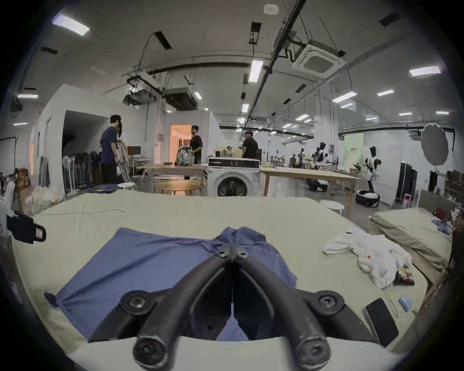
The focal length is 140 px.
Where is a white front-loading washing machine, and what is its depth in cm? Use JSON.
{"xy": [231, 177], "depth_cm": 153.3}
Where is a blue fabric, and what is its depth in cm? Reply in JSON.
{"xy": [136, 260], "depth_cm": 31.4}
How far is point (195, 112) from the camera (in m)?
5.851
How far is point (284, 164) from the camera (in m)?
7.099
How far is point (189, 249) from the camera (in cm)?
41.7
